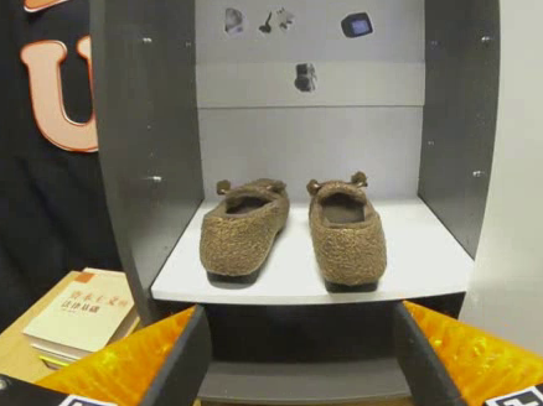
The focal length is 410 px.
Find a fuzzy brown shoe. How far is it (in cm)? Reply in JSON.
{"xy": [344, 207], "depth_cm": 42.5}
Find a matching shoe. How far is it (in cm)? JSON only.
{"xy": [244, 223], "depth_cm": 35.5}
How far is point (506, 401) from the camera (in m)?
0.067
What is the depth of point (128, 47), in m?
0.324
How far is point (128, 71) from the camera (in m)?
0.327
